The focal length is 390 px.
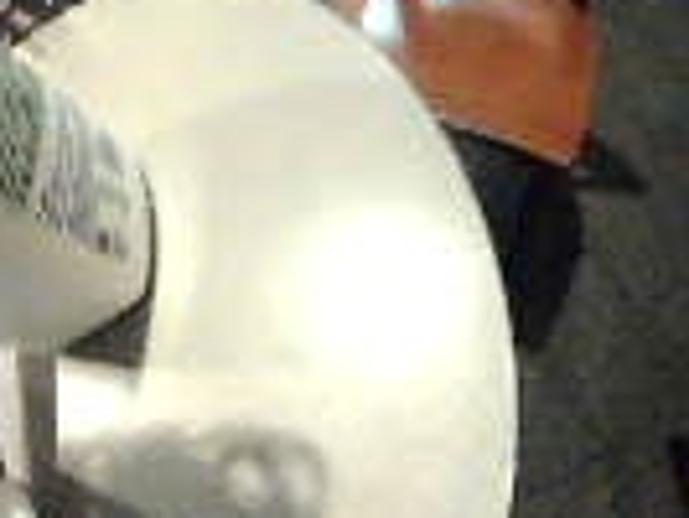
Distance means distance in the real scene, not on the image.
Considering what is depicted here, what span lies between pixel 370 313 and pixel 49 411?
0.143 metres

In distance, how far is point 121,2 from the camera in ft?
0.860

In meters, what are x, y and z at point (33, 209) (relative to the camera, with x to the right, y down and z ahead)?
(-0.086, -0.017, 0.087)

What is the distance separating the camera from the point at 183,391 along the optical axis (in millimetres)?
122

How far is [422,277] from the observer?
122 mm

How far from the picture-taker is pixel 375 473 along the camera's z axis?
4.02 inches

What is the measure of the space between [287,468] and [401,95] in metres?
0.137

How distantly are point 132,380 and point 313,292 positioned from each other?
7.7 centimetres

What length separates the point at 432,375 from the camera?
0.362 ft

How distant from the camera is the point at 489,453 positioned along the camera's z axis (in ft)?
0.327

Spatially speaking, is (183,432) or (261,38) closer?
(183,432)

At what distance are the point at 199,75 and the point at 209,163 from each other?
62 millimetres

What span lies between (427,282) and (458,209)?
26 mm

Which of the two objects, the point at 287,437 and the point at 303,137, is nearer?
the point at 287,437

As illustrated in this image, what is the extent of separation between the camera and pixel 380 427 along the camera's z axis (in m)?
0.107

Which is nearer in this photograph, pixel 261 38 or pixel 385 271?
pixel 385 271

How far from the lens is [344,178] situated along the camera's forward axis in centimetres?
14.0

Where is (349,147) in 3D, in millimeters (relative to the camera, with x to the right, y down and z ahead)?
(3, -40, 145)

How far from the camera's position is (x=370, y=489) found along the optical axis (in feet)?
0.330

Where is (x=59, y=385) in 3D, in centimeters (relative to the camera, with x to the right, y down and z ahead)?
(-12.1, 5.4, 13.3)

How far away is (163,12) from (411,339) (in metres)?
0.263
